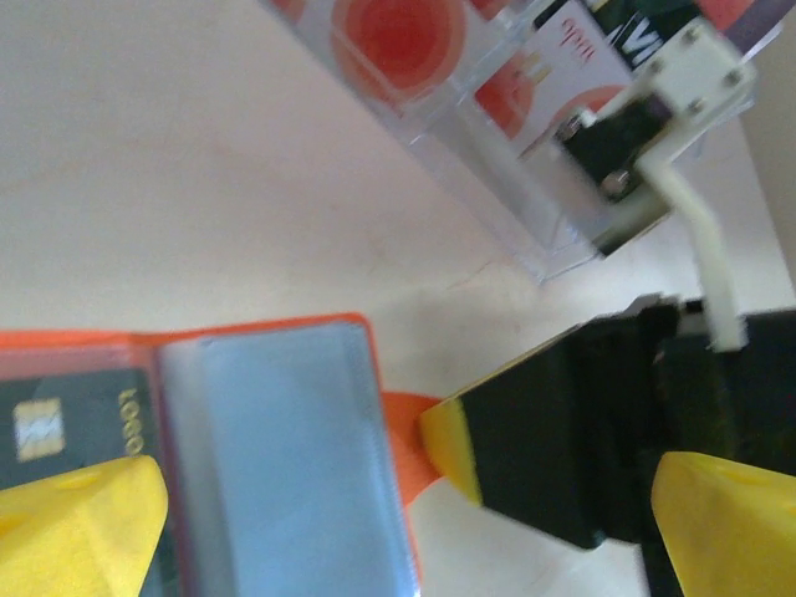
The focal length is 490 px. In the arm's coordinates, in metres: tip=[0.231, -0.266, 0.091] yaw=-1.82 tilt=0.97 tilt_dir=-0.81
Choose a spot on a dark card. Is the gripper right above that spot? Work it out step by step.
Dark card: at (75, 417)
Spot straight below the gripper: (273, 473)
Error right in the picture ≈ -0.051 m
Error up in the picture ≈ 0.015 m
Picture right, in the arm's axes = (cos(yaw), sin(yaw)) = (cos(-1.82), sin(-1.82)) = (-0.247, -0.969)
Picture up, in the arm's axes = (-sin(yaw), cos(yaw)) = (0.969, -0.247)
Move = error right × picture right + error up × picture up = -0.051 × (-0.247, -0.969) + 0.015 × (0.969, -0.247) = (0.027, 0.046) m
Target = tip + move = (0.231, -0.266) + (0.027, 0.046) = (0.258, -0.220) m
Distance to move = √(0.027² + 0.046²) = 0.053 m
Lined up (within 0.02 m)? 0.053 ≥ 0.02, so no
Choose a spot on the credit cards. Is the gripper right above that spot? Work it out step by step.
Credit cards: at (398, 30)
Spot straight below the gripper: (273, 473)
Error right in the picture ≈ 0.030 m
Error up in the picture ≈ 0.167 m
Picture right, in the arm's axes = (cos(yaw), sin(yaw)) = (cos(-1.82), sin(-1.82)) = (-0.247, -0.969)
Picture up, in the arm's axes = (-sin(yaw), cos(yaw)) = (0.969, -0.247)
Move = error right × picture right + error up × picture up = 0.030 × (-0.247, -0.969) + 0.167 × (0.969, -0.247) = (0.154, -0.070) m
Target = tip + move = (0.231, -0.266) + (0.154, -0.070) = (0.385, -0.336) m
Distance to move = √(0.154² + (-0.070)²) = 0.169 m
Lined up (within 0.02 m)? 0.169 ≥ 0.02, so no
